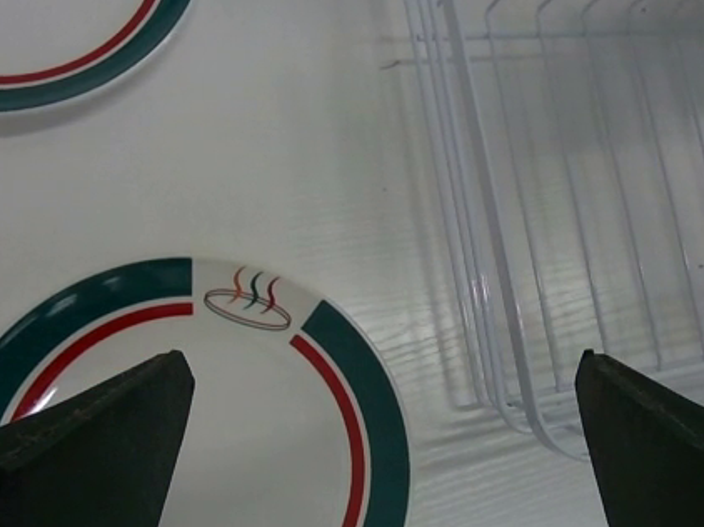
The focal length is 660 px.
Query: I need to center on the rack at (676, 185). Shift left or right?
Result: Right.
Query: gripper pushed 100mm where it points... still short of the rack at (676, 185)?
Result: Yes.
